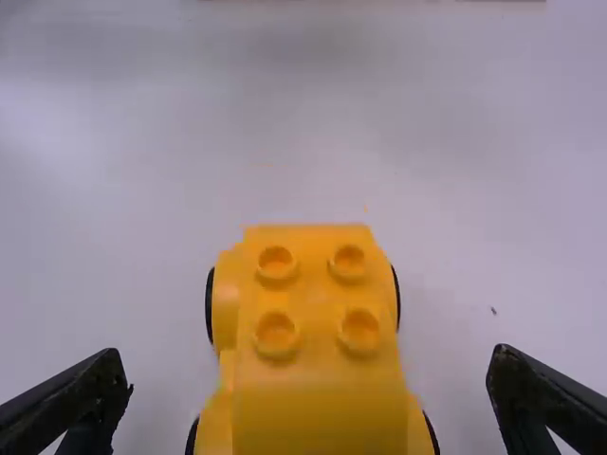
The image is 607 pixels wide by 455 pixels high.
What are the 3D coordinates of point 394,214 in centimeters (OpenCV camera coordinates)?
(4.1, -0.8, 17.2)

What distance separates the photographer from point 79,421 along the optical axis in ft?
0.266

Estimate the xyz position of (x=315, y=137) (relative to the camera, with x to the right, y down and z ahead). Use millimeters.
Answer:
(6, -52, 207)

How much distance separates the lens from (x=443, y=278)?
0.150 metres

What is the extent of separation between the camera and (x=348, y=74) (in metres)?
0.253

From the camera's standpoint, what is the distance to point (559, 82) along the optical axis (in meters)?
0.254

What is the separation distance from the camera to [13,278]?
5.76 inches

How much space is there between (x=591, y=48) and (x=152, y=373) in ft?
1.223

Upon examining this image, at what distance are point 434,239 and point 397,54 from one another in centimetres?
17.4

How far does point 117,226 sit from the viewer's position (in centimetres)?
16.4

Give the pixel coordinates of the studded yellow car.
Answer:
[317,342]

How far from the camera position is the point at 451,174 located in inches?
7.50

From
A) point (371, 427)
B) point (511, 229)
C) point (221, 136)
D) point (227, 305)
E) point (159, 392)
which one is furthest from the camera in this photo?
point (221, 136)

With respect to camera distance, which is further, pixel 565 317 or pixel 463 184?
pixel 463 184

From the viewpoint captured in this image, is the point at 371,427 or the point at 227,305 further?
the point at 227,305

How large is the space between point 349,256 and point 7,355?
0.125 metres

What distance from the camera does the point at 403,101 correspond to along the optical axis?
0.763 ft

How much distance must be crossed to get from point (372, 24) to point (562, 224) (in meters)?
0.226
